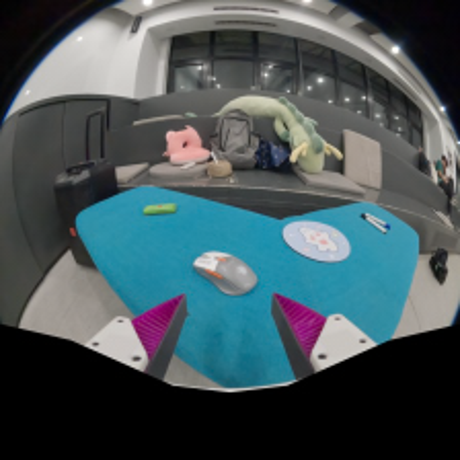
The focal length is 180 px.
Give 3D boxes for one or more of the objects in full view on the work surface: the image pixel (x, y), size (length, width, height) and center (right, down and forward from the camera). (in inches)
1. gray computer mouse: [233, 276], [4.6, 2.1, 1.3], [-0.4, 3.1, 12.7] in

